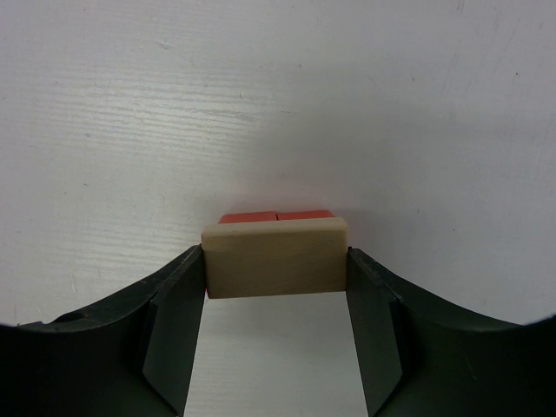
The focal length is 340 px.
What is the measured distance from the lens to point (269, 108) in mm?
175

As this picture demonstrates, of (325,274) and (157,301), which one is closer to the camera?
(157,301)

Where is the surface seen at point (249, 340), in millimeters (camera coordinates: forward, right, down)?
(199, -15, 78)

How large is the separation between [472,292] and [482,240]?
3.2 centimetres

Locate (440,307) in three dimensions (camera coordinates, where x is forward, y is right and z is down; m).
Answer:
(0.079, 0.038, 0.023)

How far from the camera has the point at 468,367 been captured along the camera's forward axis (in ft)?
0.171

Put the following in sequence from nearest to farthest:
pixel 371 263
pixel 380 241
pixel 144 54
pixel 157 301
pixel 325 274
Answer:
pixel 157 301
pixel 371 263
pixel 325 274
pixel 144 54
pixel 380 241

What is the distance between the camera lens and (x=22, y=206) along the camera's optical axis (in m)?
0.179

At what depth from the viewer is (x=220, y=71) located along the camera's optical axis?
17.1 centimetres

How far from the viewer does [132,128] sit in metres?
0.174

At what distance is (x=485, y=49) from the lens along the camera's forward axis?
0.572 feet

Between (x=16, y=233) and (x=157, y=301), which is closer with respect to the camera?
(x=157, y=301)

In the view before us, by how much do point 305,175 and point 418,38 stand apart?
0.293ft

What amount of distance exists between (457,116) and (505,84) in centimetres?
3.0

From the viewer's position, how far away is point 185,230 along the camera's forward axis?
185 mm

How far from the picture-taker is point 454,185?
0.614ft

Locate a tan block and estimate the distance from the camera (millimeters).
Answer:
[274, 258], 142 millimeters

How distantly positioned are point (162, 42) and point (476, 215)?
0.191 metres
